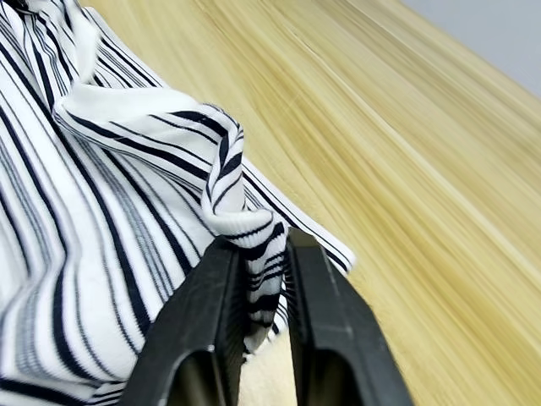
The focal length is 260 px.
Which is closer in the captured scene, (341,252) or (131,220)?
(131,220)

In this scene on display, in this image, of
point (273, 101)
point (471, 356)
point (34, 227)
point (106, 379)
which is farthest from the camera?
point (273, 101)

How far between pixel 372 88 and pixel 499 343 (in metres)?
0.31

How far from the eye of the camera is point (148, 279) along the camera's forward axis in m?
0.12

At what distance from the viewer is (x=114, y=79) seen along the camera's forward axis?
0.20 m

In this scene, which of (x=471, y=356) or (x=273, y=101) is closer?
(x=471, y=356)

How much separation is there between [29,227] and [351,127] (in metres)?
0.26

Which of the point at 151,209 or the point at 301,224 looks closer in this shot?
the point at 151,209

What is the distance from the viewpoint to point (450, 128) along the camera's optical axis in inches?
13.13

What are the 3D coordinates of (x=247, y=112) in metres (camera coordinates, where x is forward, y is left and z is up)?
(0.231, 0.020, 0.094)

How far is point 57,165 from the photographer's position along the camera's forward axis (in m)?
0.14

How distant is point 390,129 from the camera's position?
0.940 feet

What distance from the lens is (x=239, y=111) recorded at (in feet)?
0.75

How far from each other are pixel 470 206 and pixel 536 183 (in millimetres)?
159

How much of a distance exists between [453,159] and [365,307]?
0.30m

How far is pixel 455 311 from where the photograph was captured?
0.556 feet

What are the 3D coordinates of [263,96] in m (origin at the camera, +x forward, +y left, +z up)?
(0.254, 0.006, 0.119)

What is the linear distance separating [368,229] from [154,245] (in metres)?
0.15

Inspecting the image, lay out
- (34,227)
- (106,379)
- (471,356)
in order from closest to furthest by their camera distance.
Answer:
1. (106,379)
2. (34,227)
3. (471,356)

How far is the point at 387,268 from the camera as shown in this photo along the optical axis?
0.17 m

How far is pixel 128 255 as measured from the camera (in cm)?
12.2

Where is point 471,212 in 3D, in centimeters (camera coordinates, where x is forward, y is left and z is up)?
(23.8, -18.6, 0.4)

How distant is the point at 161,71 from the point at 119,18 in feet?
0.33
